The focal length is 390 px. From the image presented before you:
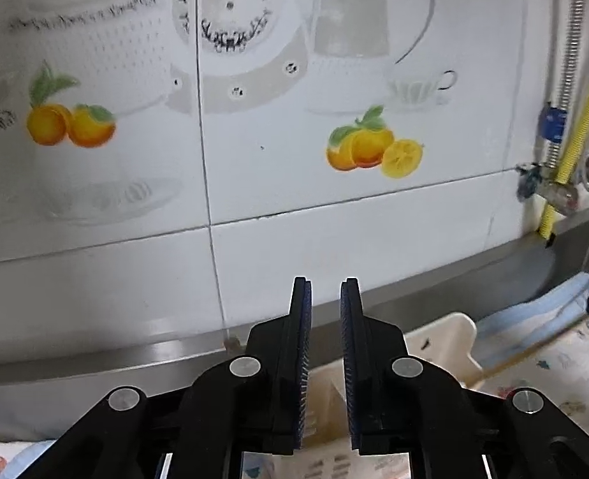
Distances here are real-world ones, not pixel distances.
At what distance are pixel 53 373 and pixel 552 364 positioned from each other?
22.20 inches

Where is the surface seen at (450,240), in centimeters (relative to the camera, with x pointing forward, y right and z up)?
(42.3, 17.7, -0.3)

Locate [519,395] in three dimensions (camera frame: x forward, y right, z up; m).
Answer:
(0.067, 0.045, -0.034)

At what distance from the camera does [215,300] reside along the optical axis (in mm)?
342

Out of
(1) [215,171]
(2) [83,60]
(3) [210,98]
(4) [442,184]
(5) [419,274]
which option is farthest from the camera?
(5) [419,274]

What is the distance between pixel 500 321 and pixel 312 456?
380 millimetres

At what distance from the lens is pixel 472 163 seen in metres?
0.38

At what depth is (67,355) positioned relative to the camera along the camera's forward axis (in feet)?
1.02

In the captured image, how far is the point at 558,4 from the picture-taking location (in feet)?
1.04

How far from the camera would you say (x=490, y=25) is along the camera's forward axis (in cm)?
30.2

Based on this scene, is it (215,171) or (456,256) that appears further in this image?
(456,256)

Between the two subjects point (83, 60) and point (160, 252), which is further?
point (160, 252)

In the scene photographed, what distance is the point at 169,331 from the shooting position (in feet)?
1.12

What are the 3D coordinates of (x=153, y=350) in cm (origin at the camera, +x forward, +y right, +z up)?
(33.0, -12.8, -10.2)

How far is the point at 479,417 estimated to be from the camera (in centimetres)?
7.1

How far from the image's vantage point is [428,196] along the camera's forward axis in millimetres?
376

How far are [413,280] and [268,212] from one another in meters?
0.20

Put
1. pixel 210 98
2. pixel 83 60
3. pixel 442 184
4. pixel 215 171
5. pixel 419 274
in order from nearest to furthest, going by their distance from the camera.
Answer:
pixel 83 60 < pixel 210 98 < pixel 215 171 < pixel 442 184 < pixel 419 274

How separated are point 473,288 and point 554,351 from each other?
161 millimetres

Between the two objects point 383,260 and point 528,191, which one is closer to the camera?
point 383,260

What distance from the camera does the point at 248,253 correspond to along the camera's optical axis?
331mm

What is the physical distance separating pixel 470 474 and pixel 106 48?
0.27 metres

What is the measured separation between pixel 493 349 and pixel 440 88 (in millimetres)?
343
